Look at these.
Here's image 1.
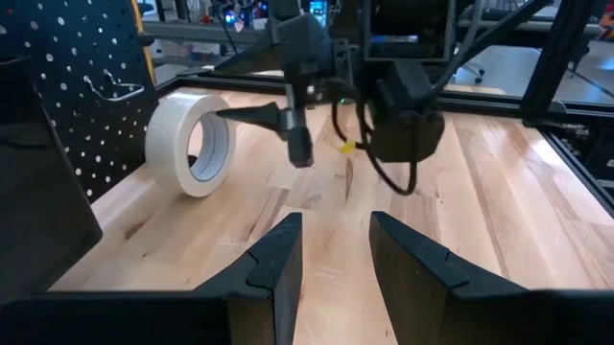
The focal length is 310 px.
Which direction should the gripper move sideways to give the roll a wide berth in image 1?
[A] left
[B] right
B
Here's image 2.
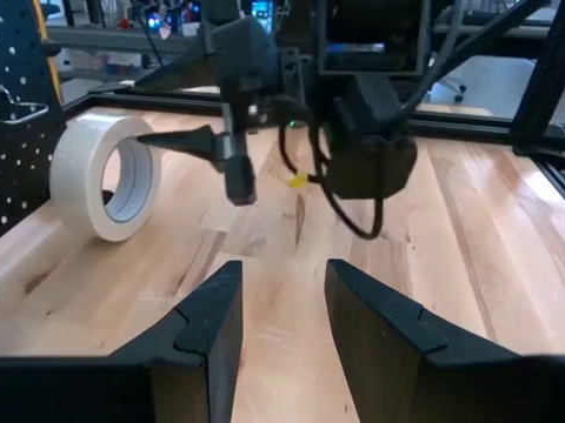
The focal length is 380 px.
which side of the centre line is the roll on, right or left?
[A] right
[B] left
B
